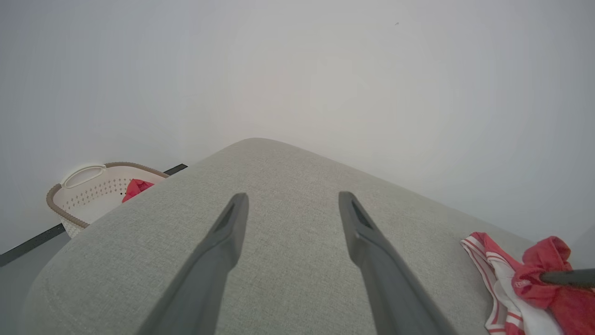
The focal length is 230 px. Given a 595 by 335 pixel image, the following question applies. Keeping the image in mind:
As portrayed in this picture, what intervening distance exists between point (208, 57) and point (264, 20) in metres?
0.229

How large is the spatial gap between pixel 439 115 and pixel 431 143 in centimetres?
8.1

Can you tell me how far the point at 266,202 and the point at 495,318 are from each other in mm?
311

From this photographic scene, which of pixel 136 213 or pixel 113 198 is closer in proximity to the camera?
pixel 136 213

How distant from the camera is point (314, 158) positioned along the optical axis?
19.36 inches

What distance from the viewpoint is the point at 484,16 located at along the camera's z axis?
1.531 feet

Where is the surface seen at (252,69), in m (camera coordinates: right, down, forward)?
(-0.136, -0.287, 0.701)

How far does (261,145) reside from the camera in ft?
1.654

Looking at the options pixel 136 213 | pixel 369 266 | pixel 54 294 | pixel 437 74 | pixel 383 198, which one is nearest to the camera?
pixel 369 266

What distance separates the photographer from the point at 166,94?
753 mm

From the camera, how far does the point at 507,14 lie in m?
0.452

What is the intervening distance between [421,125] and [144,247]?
2.172 ft

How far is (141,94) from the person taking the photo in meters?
0.675

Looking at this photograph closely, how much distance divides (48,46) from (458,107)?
93.9cm

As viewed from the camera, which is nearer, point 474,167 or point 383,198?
point 383,198

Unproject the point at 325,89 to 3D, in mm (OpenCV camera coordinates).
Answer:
(84, -210, 661)

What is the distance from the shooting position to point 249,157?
453 mm

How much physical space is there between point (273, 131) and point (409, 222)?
1.703ft

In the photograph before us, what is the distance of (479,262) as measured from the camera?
31.3cm

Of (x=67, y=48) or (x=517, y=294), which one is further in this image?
(x=67, y=48)

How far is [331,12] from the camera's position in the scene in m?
0.563

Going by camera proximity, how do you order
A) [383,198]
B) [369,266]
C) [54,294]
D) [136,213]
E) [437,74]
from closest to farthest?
[369,266]
[54,294]
[136,213]
[383,198]
[437,74]

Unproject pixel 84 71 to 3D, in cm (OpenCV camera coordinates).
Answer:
(-49.9, -21.5, 51.6)
